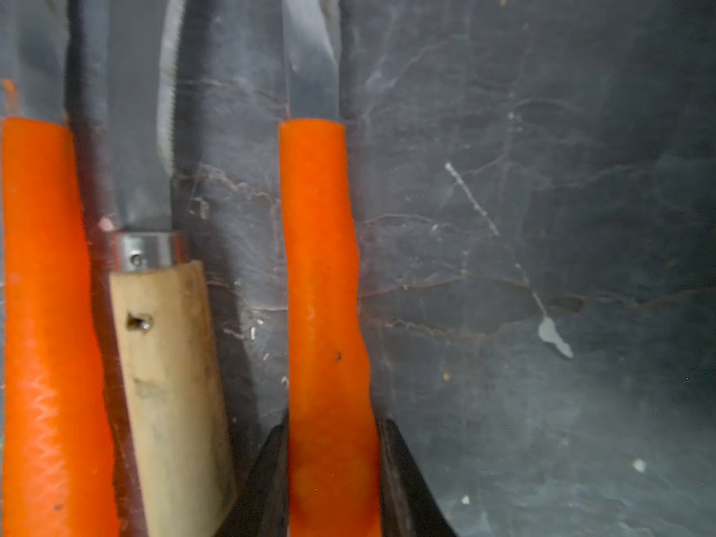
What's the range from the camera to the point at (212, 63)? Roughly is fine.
The point at (212, 63) sits about 0.07 metres away.

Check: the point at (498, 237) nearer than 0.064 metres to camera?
no

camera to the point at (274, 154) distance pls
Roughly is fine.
About 0.08 metres from the camera.

